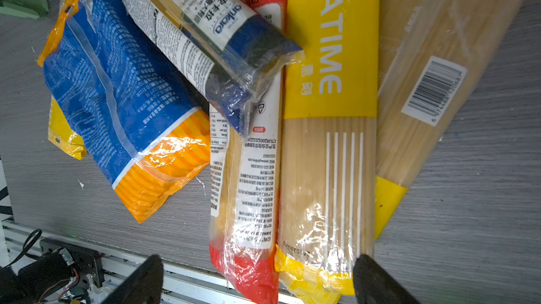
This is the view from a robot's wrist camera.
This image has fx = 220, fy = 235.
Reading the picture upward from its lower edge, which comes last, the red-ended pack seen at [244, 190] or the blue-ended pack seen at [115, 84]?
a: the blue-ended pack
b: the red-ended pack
a

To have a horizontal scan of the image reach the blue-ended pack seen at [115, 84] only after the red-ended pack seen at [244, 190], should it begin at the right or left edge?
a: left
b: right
b

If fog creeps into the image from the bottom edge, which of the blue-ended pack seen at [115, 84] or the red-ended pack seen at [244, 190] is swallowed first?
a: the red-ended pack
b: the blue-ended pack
a

